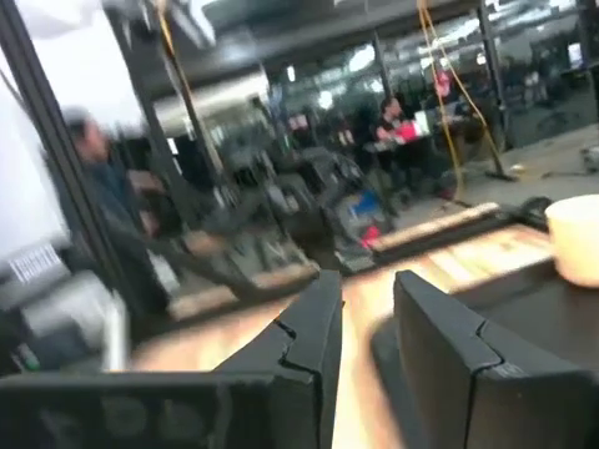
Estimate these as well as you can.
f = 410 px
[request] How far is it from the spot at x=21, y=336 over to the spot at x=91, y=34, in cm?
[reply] 378.2
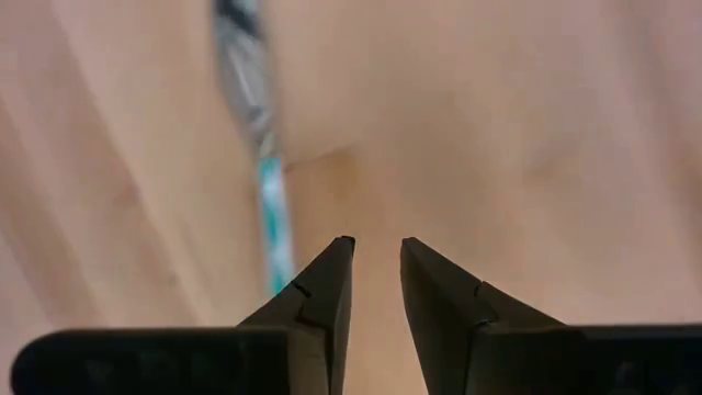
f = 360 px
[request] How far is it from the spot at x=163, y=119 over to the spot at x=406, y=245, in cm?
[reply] 11.0
